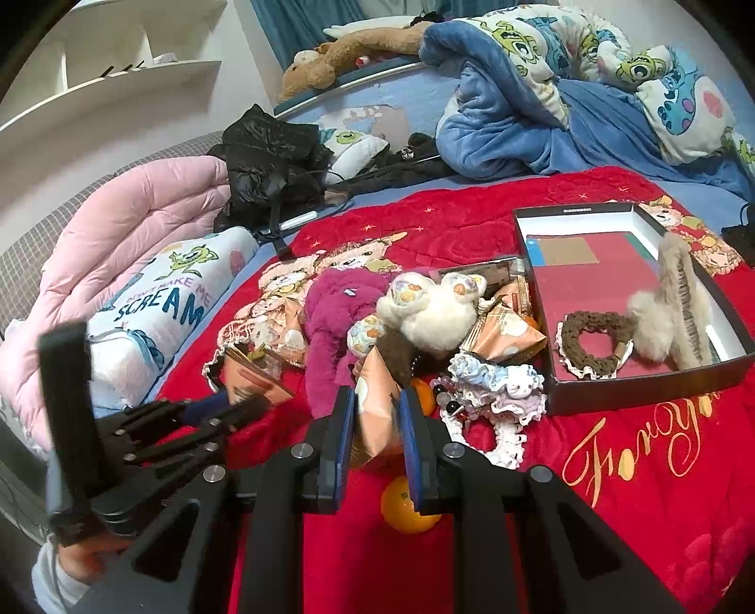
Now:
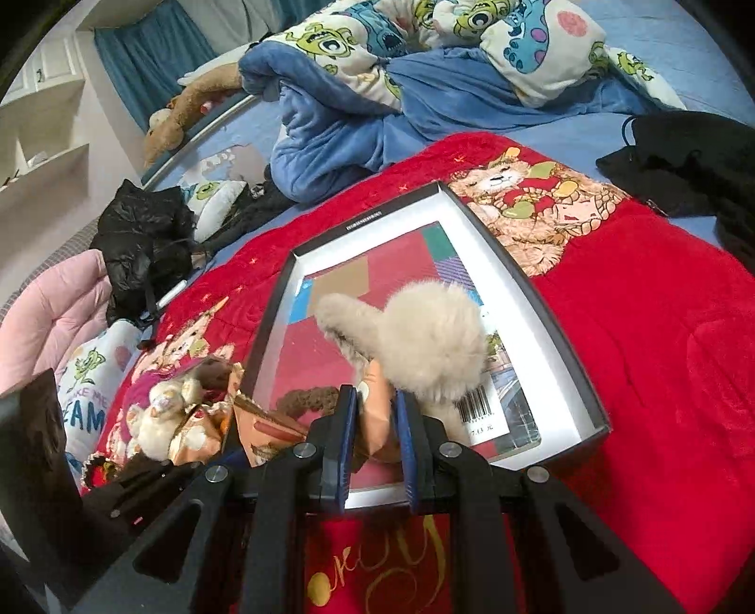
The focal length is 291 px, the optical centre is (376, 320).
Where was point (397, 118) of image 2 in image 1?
[563, 133]
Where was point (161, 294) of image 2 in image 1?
[285, 217]
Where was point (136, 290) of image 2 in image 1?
[259, 205]
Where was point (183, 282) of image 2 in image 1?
[313, 213]
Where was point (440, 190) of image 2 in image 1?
[633, 210]
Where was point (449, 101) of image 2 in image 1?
[609, 135]
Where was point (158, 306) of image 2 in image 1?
[282, 227]
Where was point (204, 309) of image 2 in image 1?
[371, 236]
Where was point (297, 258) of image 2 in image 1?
[518, 219]
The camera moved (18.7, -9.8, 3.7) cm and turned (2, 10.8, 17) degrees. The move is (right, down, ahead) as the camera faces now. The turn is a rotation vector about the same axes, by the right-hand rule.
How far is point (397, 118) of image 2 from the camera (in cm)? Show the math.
Match in image 1: (563, 133)
Lens distortion: too large to triangulate
Depth by eye ≈ 61.7 cm
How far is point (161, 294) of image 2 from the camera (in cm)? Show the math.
Match in image 1: (285, 217)
Lens distortion: too large to triangulate
Depth by eye ≈ 78.7 cm
